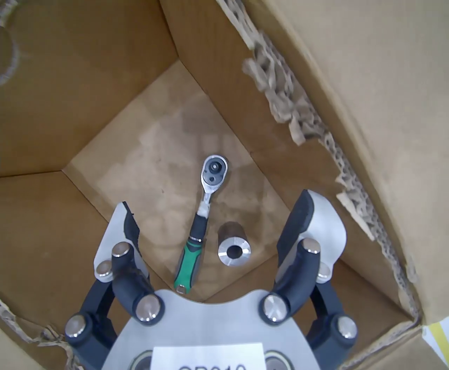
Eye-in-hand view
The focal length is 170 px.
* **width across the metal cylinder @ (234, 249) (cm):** 4
